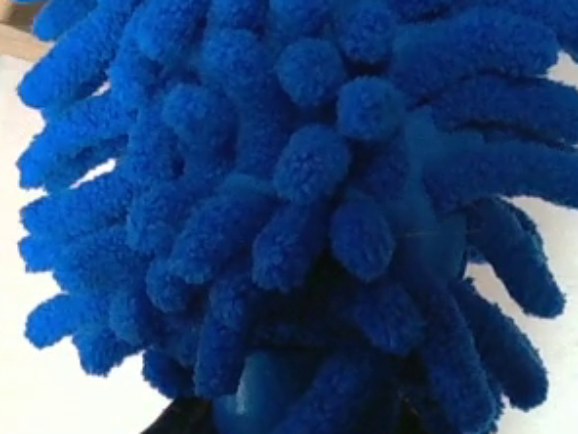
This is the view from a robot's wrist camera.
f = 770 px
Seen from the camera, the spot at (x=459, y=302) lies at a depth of 4.4 inches.
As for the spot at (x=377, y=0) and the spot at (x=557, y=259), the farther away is the spot at (x=557, y=259).
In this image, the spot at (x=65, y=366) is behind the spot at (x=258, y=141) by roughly 12.8 inches.
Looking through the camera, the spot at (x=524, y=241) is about 4.7 inches away.
